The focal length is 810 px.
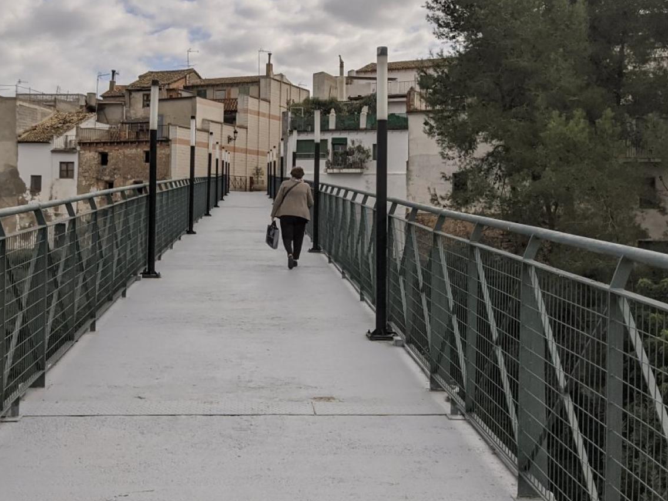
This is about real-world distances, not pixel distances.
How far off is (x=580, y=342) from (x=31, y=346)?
3.05 metres

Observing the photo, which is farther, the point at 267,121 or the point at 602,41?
the point at 267,121

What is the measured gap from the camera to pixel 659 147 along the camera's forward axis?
22639 mm

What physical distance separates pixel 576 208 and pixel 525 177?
2.18m

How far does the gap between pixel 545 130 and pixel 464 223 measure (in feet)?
64.7

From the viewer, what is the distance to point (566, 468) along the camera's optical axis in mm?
3006

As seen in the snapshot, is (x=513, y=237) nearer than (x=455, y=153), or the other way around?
(x=513, y=237)

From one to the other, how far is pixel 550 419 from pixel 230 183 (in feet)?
150

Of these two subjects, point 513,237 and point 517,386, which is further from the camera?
point 513,237

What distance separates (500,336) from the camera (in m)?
3.69

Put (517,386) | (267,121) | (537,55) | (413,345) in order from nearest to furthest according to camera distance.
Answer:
1. (517,386)
2. (413,345)
3. (537,55)
4. (267,121)

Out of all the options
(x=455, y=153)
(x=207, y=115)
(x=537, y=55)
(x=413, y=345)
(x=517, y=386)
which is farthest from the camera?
(x=207, y=115)

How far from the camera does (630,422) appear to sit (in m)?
2.57

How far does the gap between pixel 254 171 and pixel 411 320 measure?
50.4 meters

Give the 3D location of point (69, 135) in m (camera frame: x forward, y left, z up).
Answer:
(43.57, 14.68, 6.36)

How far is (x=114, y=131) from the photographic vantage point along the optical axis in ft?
145

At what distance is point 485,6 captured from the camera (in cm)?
2685

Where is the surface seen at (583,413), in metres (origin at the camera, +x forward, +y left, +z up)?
(2.82, -0.83, -0.54)

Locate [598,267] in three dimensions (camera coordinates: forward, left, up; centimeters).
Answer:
(365, -116, -7)

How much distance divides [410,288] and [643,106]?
70.5 feet

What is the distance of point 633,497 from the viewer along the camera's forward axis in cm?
260

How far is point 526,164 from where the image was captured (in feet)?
80.3

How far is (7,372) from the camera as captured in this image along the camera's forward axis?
4037mm
